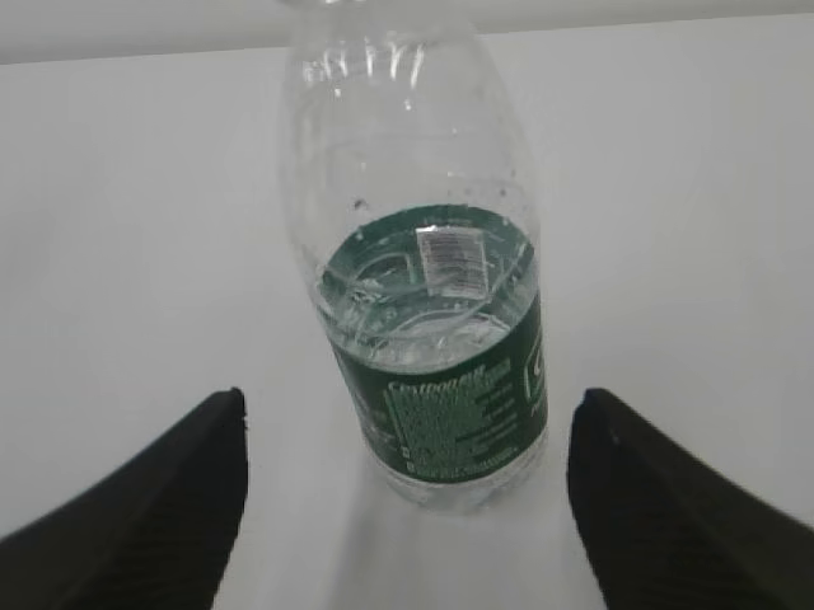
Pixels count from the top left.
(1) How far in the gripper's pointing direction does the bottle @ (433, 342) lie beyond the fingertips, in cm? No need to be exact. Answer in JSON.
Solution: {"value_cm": 3}
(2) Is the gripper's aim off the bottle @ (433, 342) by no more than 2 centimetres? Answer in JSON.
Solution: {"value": true}
